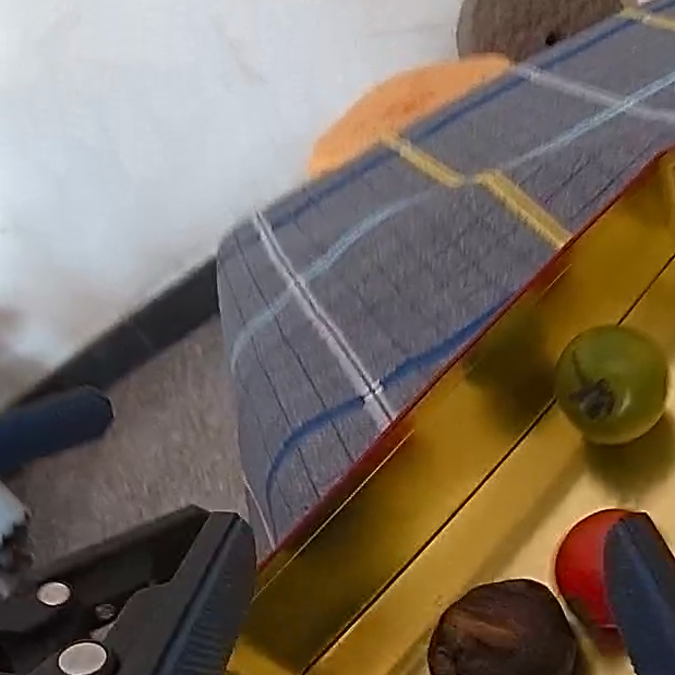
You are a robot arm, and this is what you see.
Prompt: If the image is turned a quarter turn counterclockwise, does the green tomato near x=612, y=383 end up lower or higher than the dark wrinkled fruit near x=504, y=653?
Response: higher

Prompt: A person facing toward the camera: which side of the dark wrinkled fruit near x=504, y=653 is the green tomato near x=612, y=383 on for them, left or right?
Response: left

